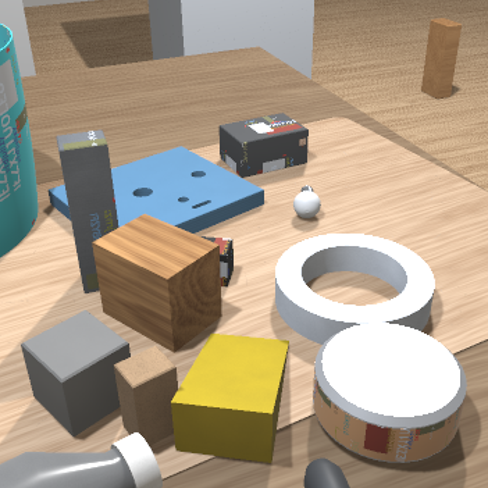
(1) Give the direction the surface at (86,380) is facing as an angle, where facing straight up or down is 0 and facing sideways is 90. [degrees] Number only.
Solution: 90
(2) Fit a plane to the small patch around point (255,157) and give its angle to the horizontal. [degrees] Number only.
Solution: 90
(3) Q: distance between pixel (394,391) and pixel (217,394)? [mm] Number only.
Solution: 97
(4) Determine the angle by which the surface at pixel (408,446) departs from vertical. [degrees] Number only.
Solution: 0
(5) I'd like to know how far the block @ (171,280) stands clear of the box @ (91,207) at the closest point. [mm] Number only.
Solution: 11
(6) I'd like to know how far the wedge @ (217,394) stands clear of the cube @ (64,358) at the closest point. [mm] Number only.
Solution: 34
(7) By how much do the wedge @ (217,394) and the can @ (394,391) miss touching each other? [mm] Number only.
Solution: 19
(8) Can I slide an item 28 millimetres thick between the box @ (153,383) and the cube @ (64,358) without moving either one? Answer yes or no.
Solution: no
